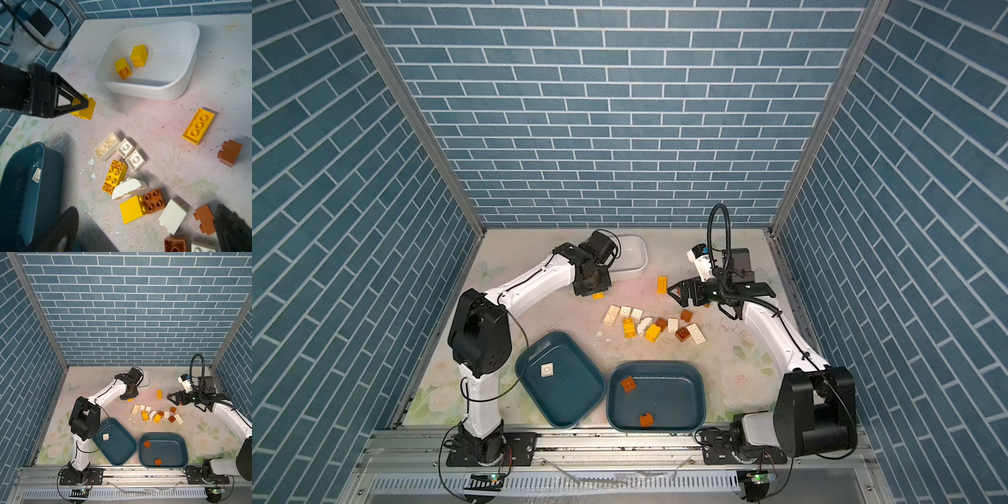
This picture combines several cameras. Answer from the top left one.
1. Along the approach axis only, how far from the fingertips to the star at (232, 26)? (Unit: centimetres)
33.5 cm.
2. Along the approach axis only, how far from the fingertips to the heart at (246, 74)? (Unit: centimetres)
23.3 cm.
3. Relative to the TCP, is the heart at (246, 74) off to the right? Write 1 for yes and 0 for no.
1
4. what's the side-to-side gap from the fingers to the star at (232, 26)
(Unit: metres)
0.211 m to the right to line up with the star at (232, 26).
